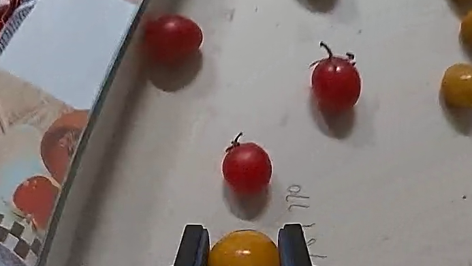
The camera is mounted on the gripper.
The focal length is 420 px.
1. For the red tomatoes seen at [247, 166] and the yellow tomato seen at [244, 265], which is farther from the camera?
The red tomatoes.
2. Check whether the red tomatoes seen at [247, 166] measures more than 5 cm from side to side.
No.
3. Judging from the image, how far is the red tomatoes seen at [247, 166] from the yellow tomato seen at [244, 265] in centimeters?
5.8 cm.
